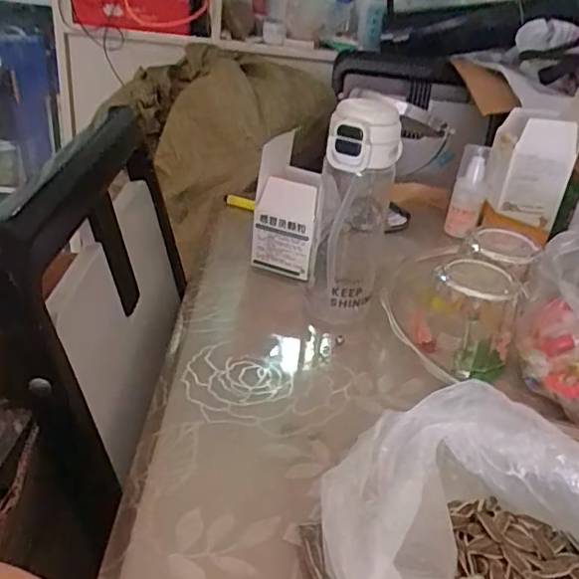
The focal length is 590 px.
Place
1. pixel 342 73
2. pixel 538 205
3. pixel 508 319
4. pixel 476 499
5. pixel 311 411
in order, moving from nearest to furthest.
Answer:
pixel 476 499 < pixel 311 411 < pixel 508 319 < pixel 538 205 < pixel 342 73

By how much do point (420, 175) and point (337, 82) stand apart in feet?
1.00

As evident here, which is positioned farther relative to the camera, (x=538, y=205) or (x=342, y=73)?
(x=342, y=73)

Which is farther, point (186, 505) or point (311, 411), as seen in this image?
point (311, 411)

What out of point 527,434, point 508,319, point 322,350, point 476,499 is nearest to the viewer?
point 527,434

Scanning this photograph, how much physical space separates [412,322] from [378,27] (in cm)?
118.0

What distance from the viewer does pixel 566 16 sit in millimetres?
1310

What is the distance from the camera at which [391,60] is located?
1.43m

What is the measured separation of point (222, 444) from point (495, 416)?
0.21 m

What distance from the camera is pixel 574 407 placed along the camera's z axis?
1.707 feet

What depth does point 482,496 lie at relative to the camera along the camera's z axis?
39.4cm

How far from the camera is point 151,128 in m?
1.25

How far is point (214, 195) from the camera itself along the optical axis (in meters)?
0.99

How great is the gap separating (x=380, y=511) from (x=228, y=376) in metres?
0.26

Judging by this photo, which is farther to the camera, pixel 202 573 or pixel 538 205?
pixel 538 205

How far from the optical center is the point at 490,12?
142.3cm

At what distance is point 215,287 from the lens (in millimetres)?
672

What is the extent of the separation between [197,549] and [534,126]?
69.0 centimetres

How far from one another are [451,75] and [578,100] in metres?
0.74

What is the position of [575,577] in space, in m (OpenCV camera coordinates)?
(0.169, 0.170, 0.351)

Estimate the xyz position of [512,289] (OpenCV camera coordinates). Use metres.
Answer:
(0.209, 0.000, 0.555)

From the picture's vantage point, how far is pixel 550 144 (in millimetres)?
809

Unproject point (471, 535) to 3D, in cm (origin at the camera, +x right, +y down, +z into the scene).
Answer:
(11.1, 15.0, 36.3)
